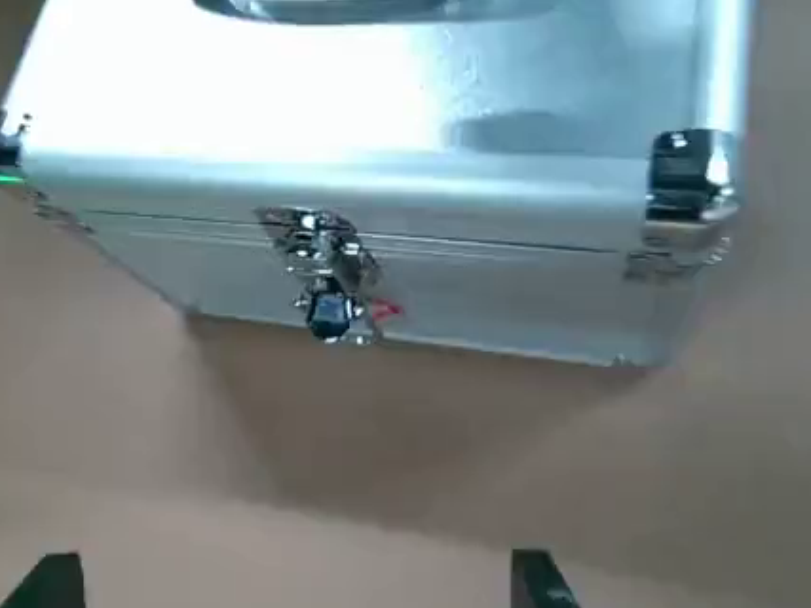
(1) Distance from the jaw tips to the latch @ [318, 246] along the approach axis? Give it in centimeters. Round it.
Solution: 10 centimeters
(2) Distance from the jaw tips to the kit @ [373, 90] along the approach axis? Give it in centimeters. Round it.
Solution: 8 centimeters
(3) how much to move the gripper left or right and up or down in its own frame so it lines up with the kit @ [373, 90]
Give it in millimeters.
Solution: right: 17 millimeters; up: 110 millimeters
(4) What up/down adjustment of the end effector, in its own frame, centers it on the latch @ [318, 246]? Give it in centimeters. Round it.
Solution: up: 6 centimeters
